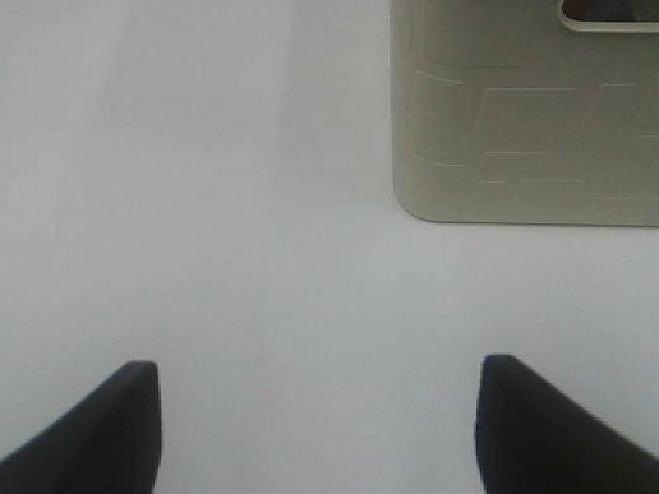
> Quick one: depth of the beige basket near [557, 107]?
34.5 cm
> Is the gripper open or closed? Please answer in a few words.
The gripper is open.
> Give me the range from the camera to the spot at [254, 411].
37.1 cm
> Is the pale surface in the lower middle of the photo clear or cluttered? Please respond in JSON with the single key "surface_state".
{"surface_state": "clear"}
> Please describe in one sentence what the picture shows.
The picture shows two dark gripper fingers at the bottom edge above a plain, pale surface, with part of a greyish-beige, bin-like object with a rounded corner at the upper right.
